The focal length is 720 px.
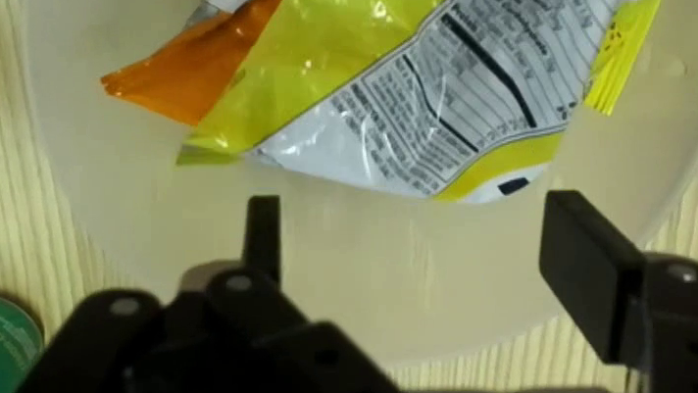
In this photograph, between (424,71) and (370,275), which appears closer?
(424,71)

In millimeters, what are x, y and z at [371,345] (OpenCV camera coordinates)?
(7, 50, 247)

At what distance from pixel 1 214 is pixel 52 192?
27mm

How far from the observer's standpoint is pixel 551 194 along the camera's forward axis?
0.17 metres

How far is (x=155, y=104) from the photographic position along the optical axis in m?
0.23

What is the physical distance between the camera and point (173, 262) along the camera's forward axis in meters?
0.24

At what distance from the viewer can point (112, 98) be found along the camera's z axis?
23.1 centimetres

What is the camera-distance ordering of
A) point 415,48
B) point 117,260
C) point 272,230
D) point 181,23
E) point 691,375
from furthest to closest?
point 181,23 > point 117,260 > point 415,48 > point 272,230 > point 691,375

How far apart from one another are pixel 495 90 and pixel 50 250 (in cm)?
21.8

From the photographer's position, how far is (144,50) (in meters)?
0.24

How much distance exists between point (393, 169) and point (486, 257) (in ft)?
0.26

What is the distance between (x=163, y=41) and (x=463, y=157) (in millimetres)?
118

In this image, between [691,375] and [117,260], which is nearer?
[691,375]

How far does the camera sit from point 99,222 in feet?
0.73

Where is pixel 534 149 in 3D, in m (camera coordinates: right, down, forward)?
(0.051, -0.013, 0.205)

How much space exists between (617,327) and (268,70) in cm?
10.9

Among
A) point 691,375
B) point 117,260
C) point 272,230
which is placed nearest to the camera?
point 691,375

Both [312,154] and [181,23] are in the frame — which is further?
[181,23]

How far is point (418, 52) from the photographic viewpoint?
192mm

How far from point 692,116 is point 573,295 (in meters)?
0.12

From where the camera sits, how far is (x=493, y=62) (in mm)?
193

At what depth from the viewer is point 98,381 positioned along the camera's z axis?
0.10 metres

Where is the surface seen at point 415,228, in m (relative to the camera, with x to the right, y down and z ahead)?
(0.025, 0.012, 0.284)
